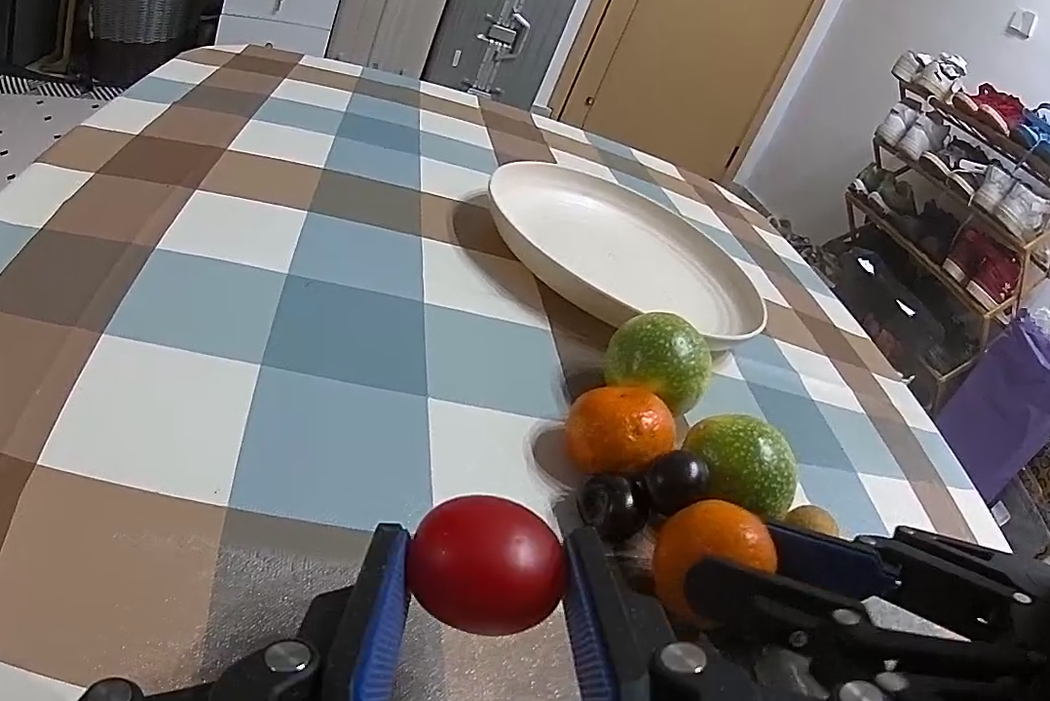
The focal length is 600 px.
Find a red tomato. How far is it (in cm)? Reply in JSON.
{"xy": [483, 561], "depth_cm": 10.8}
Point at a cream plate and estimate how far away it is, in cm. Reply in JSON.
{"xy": [602, 244], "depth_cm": 45.0}
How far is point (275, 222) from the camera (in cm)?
32.6
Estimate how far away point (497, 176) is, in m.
0.417
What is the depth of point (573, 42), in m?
2.258
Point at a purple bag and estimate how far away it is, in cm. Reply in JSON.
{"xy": [992, 442], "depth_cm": 120.8}
